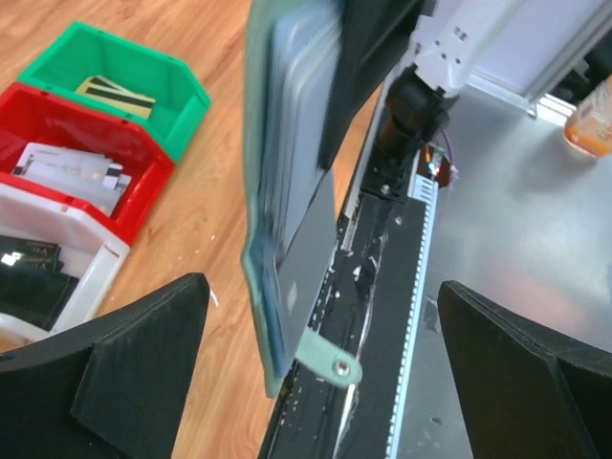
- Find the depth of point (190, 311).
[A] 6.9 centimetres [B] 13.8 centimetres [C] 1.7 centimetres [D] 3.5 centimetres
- B
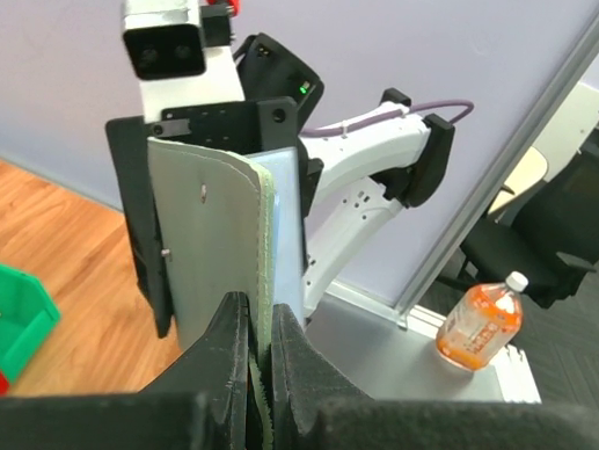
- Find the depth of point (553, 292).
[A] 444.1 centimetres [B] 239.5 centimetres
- B
